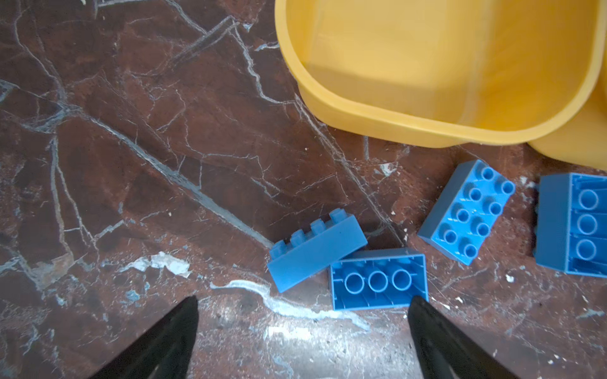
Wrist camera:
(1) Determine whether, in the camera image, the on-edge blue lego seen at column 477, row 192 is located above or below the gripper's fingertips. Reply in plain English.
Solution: In the camera image, the on-edge blue lego seen at column 477, row 192 is above the gripper's fingertips.
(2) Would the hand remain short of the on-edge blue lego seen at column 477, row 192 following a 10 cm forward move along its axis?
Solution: nope
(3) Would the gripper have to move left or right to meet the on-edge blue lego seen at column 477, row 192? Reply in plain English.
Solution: Relative to my fingers, the on-edge blue lego seen at column 477, row 192 is on my right.
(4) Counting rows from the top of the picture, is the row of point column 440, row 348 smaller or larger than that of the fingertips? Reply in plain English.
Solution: The row number is larger for point column 440, row 348.
